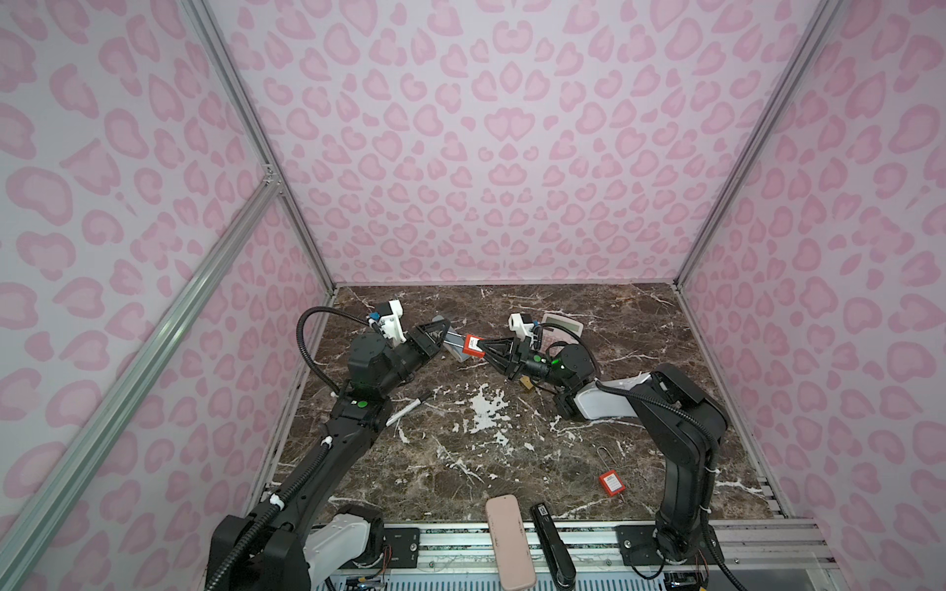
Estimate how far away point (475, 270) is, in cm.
122.5
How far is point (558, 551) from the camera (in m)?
0.713
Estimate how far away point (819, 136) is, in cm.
75.7
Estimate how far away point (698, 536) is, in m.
0.657
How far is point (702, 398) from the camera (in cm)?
53.7
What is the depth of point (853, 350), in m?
0.703
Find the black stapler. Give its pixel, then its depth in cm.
(559, 557), 70.4 cm
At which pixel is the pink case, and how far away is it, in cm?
(515, 570), 70.2 cm
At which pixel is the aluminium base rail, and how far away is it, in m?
(789, 555), 0.740 m
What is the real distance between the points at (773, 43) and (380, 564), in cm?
132.3
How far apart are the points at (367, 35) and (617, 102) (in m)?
0.561
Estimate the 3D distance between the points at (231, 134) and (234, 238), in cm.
24.5
